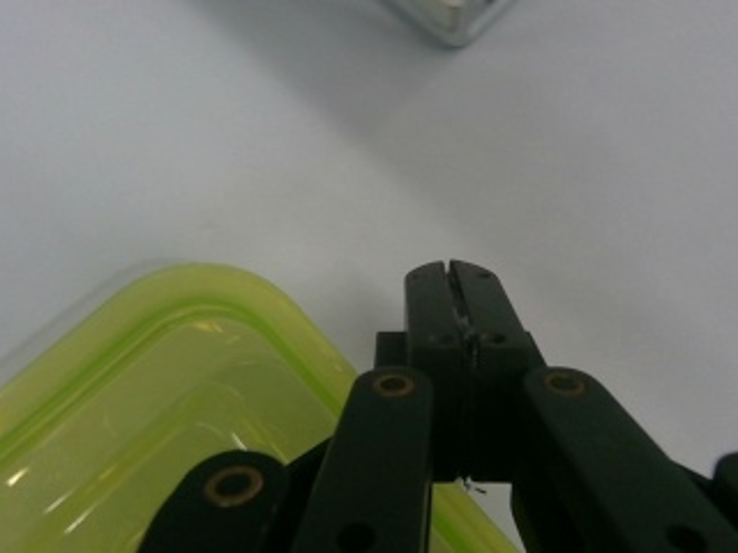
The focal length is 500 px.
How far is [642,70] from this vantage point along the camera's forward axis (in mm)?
154

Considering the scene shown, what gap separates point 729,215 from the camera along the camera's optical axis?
0.148 metres

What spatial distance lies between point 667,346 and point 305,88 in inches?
5.28

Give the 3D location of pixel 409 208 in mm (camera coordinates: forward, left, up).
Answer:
(149, -12, 20)

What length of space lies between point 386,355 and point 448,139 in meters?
0.086

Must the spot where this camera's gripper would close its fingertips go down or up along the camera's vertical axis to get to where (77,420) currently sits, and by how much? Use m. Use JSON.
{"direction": "down", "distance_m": 0.026}

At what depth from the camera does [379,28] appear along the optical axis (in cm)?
15.7

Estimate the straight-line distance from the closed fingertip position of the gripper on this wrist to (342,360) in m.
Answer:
0.035

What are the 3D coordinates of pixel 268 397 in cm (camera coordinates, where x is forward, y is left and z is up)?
(12.7, 2.5, -3.0)

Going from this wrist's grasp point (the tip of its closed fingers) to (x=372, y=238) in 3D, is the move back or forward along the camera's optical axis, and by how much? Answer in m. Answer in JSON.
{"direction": "forward", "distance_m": 0.036}

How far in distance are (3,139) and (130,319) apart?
0.217ft

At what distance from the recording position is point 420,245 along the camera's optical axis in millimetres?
147

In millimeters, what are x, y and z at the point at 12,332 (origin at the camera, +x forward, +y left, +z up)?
(144, 98, -16)

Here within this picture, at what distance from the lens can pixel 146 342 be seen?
0.436ft

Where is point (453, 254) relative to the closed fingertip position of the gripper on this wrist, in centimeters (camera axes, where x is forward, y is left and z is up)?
(3.6, -0.8, 1.5)

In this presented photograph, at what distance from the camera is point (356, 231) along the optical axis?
0.485 feet

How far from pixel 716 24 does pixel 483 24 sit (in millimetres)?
78

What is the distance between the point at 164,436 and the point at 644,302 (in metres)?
0.137

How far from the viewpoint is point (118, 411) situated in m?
0.124

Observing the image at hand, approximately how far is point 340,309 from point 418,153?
0.173 ft

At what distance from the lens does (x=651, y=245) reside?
0.147m

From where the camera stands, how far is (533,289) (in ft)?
0.476
